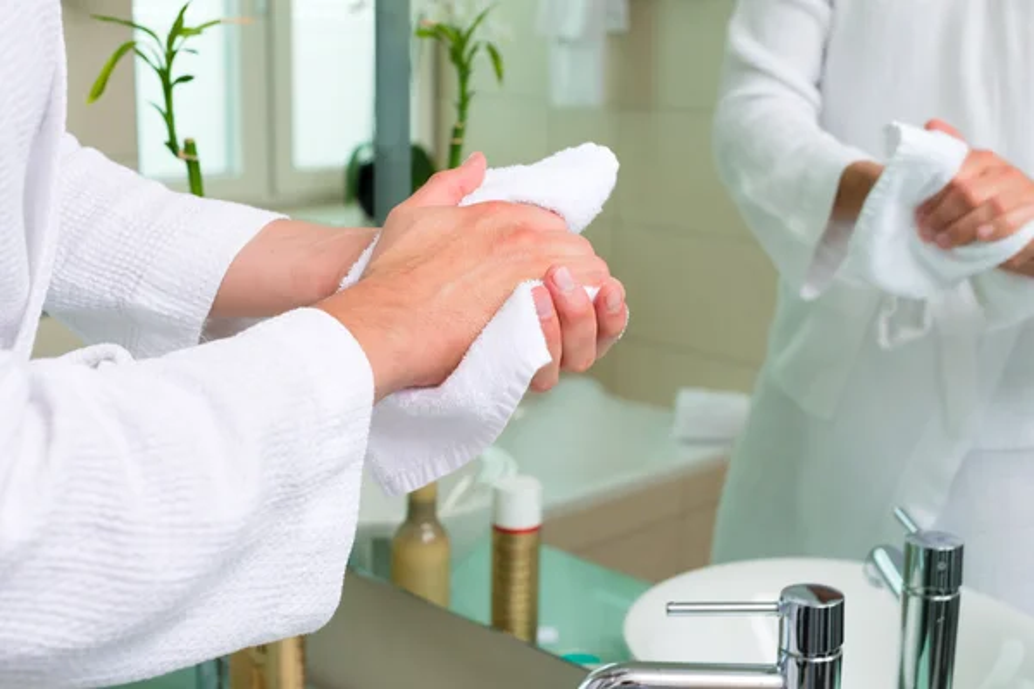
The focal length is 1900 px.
What's the depth to the faucet handle @ (795, 617)? Roughly is fine. 1.3 metres
Does the faucet handle @ (795, 617) fit in 0.08 metres of space side to side? Reply YES or NO. YES
How far would I have to move to get from the faucet handle @ (795, 617) to the white hand towel @ (498, 350) in a straight line? Roughly is fine. 0.3 metres
Looking at this photo, what's the depth of the white hand towel @ (498, 350)? Roughly is fine. 1.1 metres
